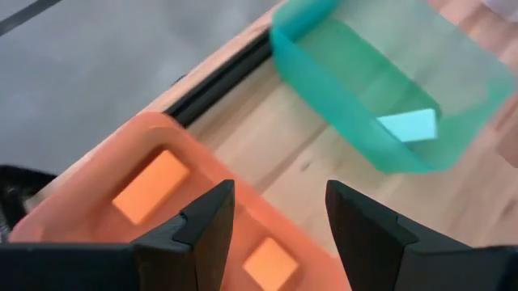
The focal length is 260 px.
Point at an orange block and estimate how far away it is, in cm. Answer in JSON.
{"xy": [148, 190], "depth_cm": 21.8}
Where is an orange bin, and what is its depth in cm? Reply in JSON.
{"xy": [79, 217], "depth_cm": 20.8}
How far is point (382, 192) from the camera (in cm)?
24.8
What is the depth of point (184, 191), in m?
0.23
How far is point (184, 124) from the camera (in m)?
0.25
